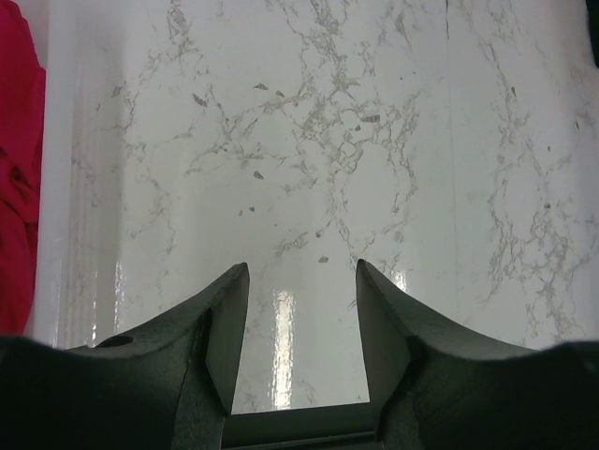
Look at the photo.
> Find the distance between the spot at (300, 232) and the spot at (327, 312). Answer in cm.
Roughly 8.2 centimeters in a straight line.
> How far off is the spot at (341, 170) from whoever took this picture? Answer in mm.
I'd say 386 millimeters.
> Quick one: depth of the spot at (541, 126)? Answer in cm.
Roughly 50.7 centimeters from the viewpoint.
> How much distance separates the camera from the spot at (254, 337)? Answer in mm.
Close to 332 millimeters.
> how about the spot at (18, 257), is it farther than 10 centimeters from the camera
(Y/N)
Y
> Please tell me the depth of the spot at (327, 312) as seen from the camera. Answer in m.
I'd estimate 0.360 meters.
